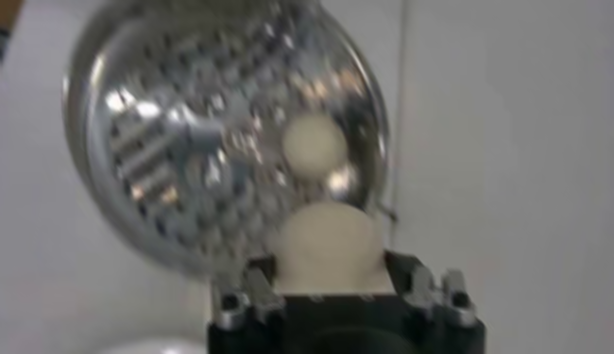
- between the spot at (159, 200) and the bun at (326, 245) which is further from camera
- The spot at (159, 200) lies farther out.
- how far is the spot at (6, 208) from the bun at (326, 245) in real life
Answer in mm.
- Looks like 403 mm.
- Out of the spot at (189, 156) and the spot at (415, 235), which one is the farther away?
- The spot at (415, 235) is the more distant one.
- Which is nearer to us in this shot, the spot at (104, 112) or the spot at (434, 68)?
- I'd say the spot at (104, 112).
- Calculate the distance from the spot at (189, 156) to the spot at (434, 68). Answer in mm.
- Best guess: 488 mm.
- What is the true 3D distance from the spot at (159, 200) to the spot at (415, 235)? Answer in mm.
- Best guess: 419 mm.
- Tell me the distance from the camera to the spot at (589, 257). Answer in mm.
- Roughly 367 mm.
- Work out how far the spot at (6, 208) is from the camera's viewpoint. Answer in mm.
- Somewhere near 407 mm.
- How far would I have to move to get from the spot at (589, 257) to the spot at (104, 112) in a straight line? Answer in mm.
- Somewhere around 519 mm.
